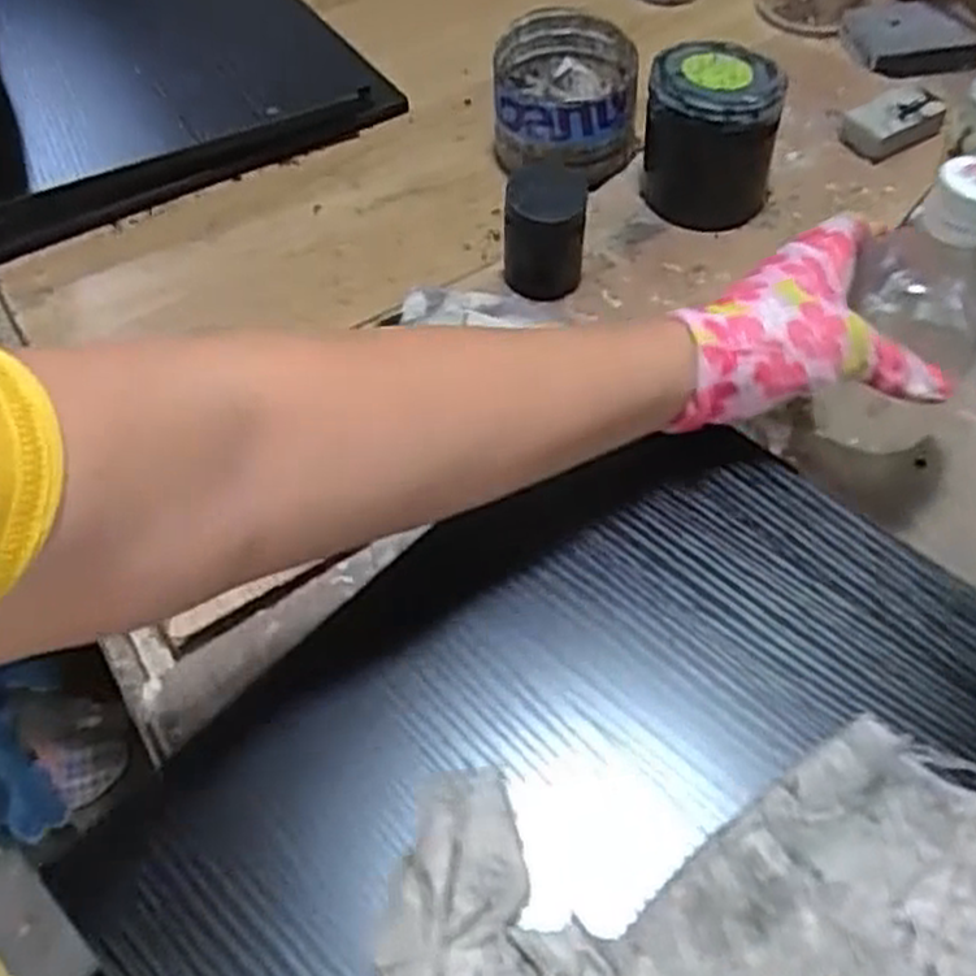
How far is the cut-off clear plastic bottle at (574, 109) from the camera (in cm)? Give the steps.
Edge pixels: (588, 12), (589, 189)
Real size ~ 12.4 cm
Size in pixels = sqrt((589 - 588)**2 + (189 - 12)**2) = 177 px
Focal length ~ 1010 px
Depth = focal length * real size / size in pixels = 1010 * 12.4 / 177 = 70.8 cm
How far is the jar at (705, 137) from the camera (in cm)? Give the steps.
Edge pixels: (714, 40), (714, 232)
Real size ~ 12.6 cm
Size in pixels = 232 - 40 = 192 px
Depth = focal length * real size / size in pixels = 1010 * 12.6 / 192 = 66.3 cm
